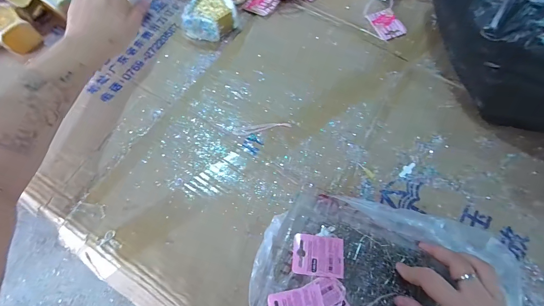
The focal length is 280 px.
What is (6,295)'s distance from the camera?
94.4 centimetres

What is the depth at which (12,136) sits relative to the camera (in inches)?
11.71

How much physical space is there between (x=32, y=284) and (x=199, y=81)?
1.063 m

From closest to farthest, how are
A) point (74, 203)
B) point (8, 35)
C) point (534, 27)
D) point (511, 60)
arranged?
point (534, 27) → point (511, 60) → point (74, 203) → point (8, 35)

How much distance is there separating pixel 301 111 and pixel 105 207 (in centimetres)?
30.0

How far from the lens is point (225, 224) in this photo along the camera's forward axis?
1.173 ft

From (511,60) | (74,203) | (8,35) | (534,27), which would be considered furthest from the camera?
(8,35)

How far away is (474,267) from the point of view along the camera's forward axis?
0.941 feet

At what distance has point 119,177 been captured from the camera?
1.280ft

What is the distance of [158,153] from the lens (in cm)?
40.3

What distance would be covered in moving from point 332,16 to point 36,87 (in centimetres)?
44.4

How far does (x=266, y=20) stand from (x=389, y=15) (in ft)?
0.700

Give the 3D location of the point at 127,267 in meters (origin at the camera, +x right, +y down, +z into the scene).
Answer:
(-0.177, 0.141, 0.344)

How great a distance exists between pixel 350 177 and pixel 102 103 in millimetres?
392

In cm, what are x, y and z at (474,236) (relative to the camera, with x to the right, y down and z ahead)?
(24.6, 10.2, 33.6)

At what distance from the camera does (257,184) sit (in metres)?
0.382

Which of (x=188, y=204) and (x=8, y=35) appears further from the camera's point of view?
(x=8, y=35)

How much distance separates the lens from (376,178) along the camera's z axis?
38.5 cm

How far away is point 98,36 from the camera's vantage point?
1.322 feet

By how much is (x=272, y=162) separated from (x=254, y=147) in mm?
35

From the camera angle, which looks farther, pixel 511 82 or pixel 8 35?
pixel 8 35

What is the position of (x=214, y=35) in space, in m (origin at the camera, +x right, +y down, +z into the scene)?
(-0.095, -0.192, 0.471)
